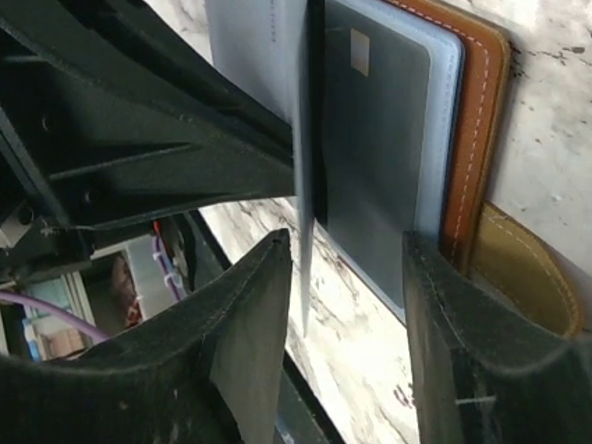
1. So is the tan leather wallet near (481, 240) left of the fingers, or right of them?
right
